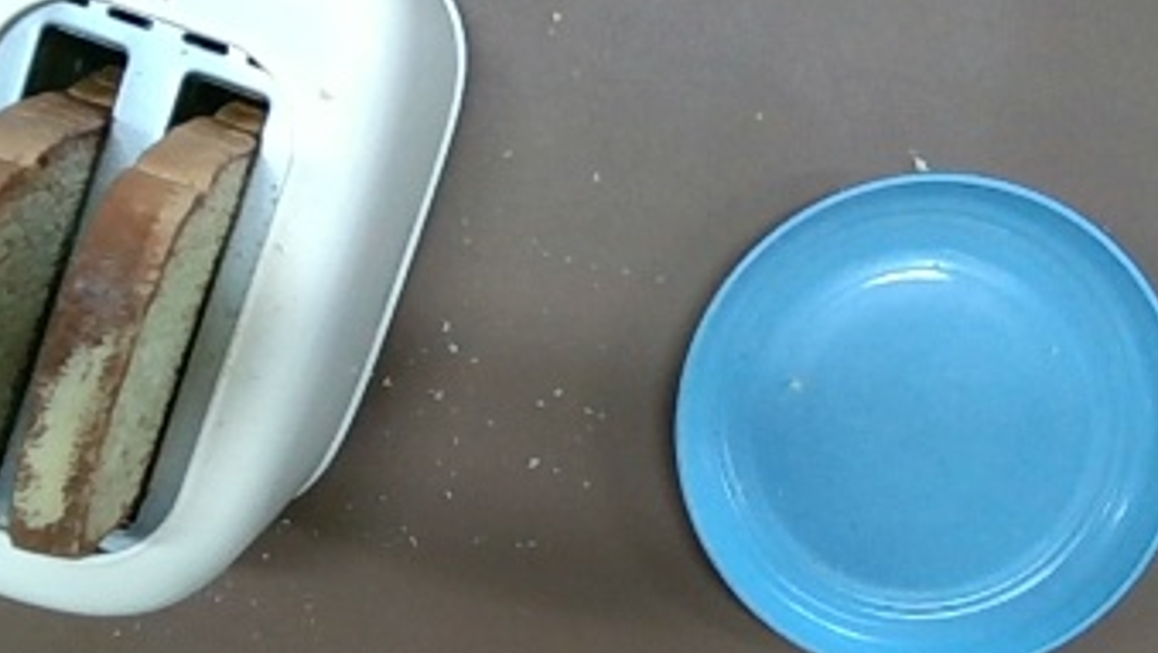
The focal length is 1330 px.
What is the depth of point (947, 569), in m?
0.53
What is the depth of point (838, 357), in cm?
52.2
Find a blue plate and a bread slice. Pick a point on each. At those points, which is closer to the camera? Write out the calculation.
Blue plate: pixel (930, 398), depth: about 52.4 cm
Bread slice: pixel (148, 254), depth: about 29.4 cm
Compare the depths: 29.4 < 52.4
Answer: bread slice
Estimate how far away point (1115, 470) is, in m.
0.52
